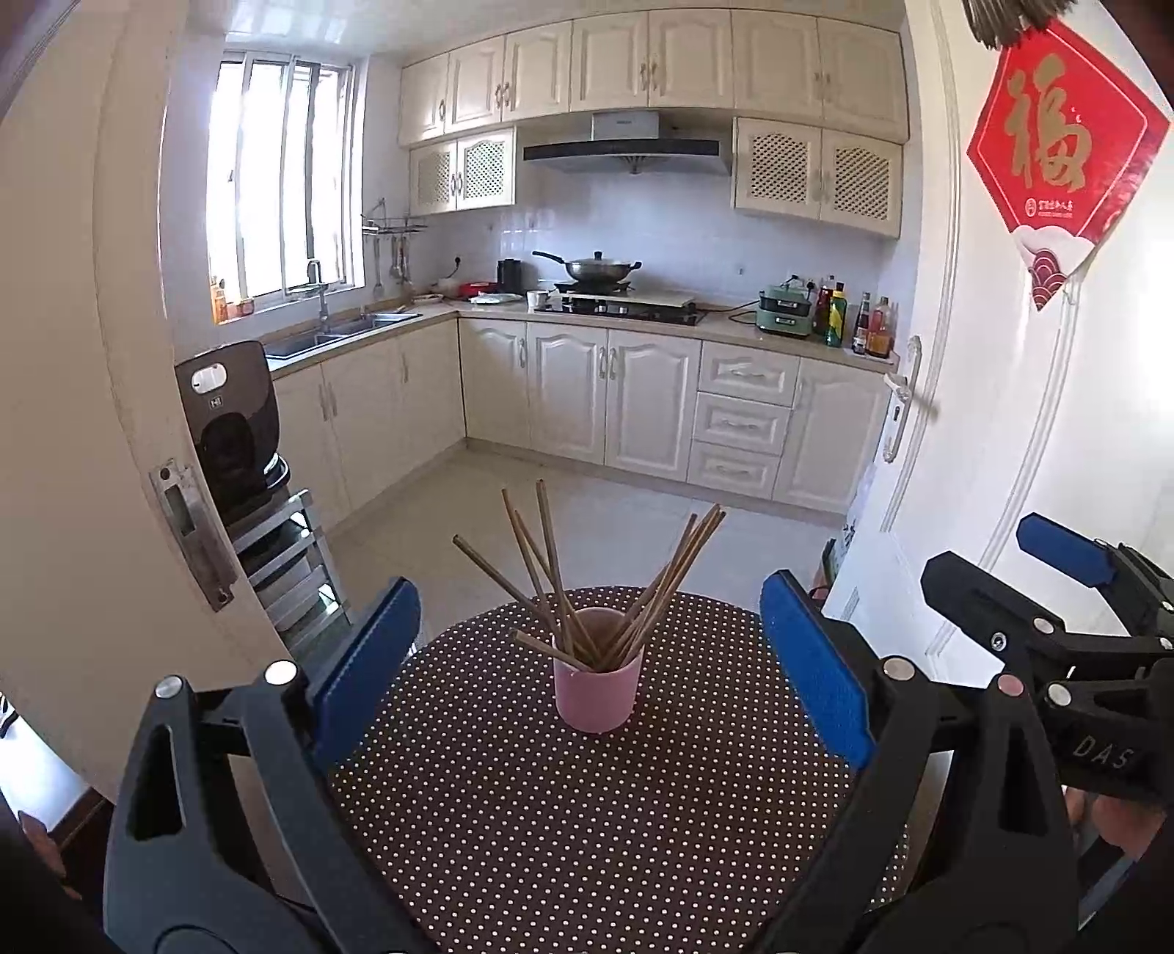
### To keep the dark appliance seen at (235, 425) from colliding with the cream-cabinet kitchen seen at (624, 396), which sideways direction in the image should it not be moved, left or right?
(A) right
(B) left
(A) right

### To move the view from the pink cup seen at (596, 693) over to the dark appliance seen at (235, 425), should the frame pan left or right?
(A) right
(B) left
(B) left

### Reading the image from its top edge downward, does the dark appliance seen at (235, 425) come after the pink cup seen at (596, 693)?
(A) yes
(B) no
(B) no

